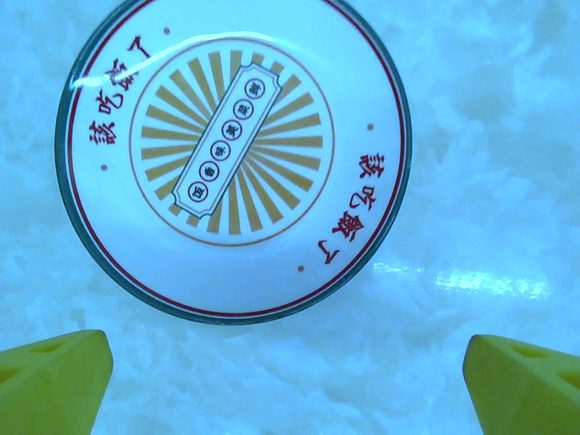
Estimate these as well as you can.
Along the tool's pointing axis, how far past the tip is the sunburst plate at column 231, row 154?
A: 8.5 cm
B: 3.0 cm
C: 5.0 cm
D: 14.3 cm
D: 14.3 cm

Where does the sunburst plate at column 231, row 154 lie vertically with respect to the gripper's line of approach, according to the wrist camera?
up: 1.3 cm

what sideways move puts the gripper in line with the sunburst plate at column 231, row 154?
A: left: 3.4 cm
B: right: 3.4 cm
A: left: 3.4 cm

